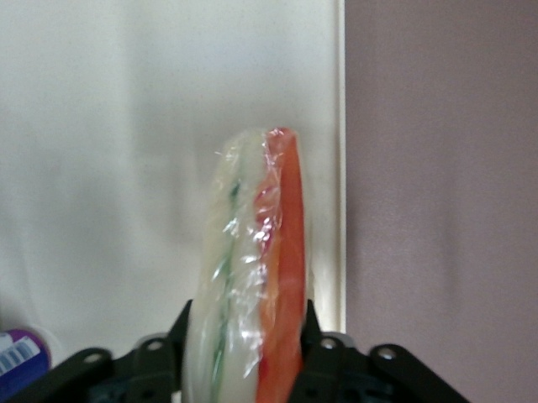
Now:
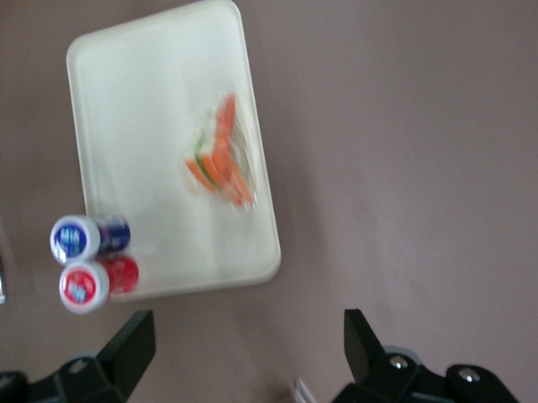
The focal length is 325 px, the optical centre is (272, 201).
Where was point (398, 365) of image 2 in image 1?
on the gripper
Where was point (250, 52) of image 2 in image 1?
[349, 43]
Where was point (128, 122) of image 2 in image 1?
[63, 148]
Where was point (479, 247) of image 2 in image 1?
out of view
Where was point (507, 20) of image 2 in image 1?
out of view
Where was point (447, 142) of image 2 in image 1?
out of view
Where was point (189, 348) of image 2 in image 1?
out of view
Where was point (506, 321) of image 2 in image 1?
out of view
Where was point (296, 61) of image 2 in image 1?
[449, 85]
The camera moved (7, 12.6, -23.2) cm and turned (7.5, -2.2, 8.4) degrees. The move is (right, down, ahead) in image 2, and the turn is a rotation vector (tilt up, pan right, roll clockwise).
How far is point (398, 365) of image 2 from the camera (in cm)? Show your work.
Same point in image 1: it moves with the camera, so can't triangulate
Depth ≈ 9.3 cm
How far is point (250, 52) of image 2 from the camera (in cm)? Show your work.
Same point in image 1: (349, 43)
Lens distortion: small
Corrected for the turn = (349, 43) rotated by (-7.5, 2.2, -8.4) degrees = (338, 82)
Parallax in x = 338 - 250 = 88 px
Pixels from centre = 338 - 272 = 66 px
Depth = (focal length · move right - pixels from centre · move ahead) / parallax = (325 · 7 - 66 · (-23.2)) / 88 = (2275 - (-1531.2)) / 88 = 3806.2 / 88 = 43.3 cm
